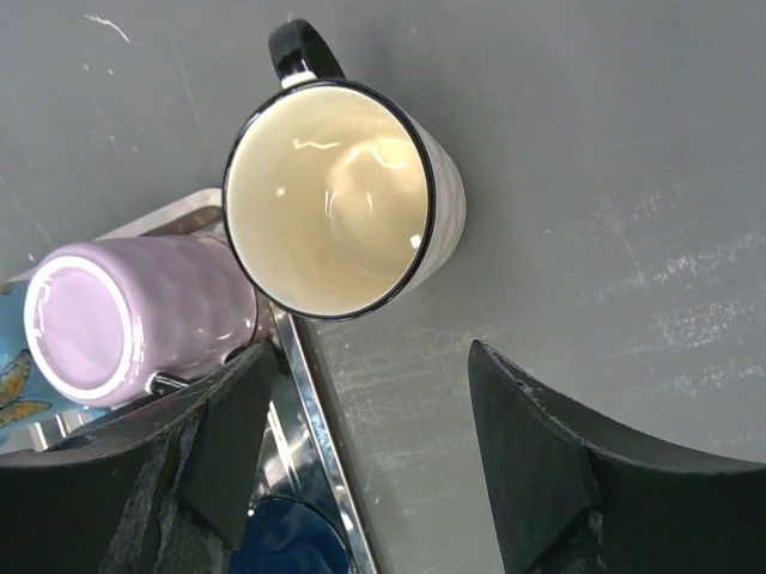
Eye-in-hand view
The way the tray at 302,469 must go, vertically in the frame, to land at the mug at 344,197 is up.
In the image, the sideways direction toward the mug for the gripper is left.
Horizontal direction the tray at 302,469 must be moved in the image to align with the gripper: right.
